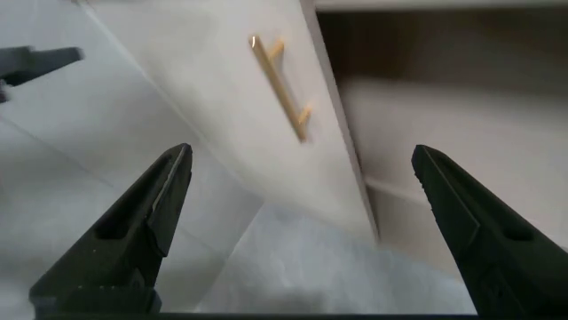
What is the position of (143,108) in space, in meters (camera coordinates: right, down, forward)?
(-0.299, -0.109, 0.622)

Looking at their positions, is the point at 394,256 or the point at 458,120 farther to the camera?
the point at 394,256

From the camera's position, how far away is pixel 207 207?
2.719 ft

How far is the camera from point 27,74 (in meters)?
0.32

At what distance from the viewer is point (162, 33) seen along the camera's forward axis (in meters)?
0.41

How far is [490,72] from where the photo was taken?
40.4cm

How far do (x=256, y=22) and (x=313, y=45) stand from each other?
0.07 metres

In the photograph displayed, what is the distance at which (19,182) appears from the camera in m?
0.50

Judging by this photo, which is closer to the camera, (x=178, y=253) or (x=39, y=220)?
(x=39, y=220)

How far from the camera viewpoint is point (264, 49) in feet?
0.92

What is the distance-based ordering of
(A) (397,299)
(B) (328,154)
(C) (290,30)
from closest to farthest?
(C) (290,30), (B) (328,154), (A) (397,299)

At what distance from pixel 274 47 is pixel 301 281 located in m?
0.70

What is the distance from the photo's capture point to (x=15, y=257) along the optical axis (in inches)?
20.80

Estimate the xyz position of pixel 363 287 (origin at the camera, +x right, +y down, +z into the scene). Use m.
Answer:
(0.208, 0.330, 0.747)

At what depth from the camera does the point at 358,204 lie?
0.53 meters

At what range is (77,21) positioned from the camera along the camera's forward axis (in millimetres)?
495

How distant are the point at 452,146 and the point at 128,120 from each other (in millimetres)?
620

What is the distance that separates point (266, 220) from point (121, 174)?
1.601 ft

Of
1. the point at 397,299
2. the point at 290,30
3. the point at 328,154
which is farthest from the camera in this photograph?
the point at 397,299

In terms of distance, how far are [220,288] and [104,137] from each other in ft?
1.92

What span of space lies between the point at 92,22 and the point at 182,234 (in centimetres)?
53.2

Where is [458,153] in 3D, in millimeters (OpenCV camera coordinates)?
(289, -10, 475)
